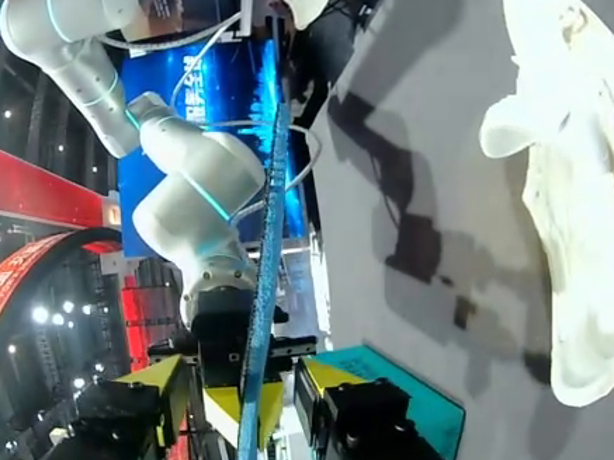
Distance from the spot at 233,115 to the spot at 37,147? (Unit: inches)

roughly 172.8 inches

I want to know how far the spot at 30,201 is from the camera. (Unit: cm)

roughly 304.1 centimeters

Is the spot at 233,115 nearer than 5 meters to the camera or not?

yes

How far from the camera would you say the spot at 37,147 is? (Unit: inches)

roughly 139.4 inches

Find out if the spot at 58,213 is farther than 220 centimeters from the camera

yes

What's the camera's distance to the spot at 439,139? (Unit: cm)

roughly 35.5 centimeters

